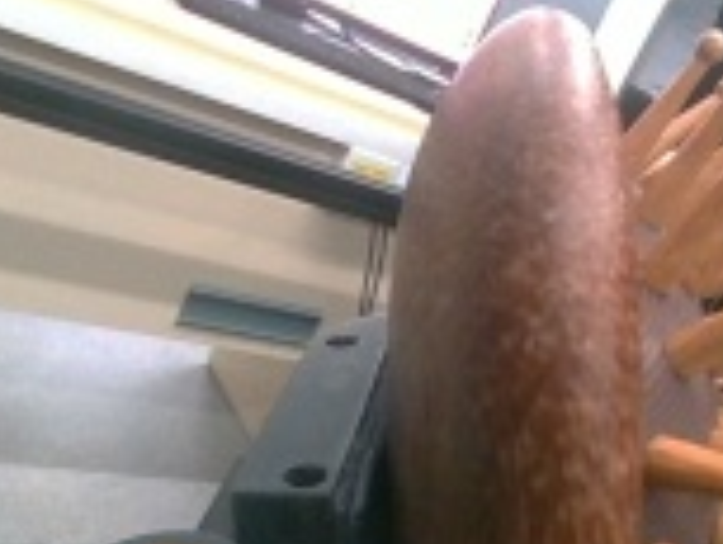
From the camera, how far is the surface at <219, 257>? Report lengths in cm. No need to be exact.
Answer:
I'd say 148 centimetres.
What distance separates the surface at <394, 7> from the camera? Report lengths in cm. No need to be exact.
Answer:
173 centimetres or so.
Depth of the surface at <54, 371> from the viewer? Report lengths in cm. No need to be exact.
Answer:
194 centimetres or so.
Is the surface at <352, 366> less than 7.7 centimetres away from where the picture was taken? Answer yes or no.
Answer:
no
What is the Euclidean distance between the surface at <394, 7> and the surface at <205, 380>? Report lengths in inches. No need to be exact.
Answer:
About 33 inches, straight-line.
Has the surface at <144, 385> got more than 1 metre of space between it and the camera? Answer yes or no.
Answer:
yes
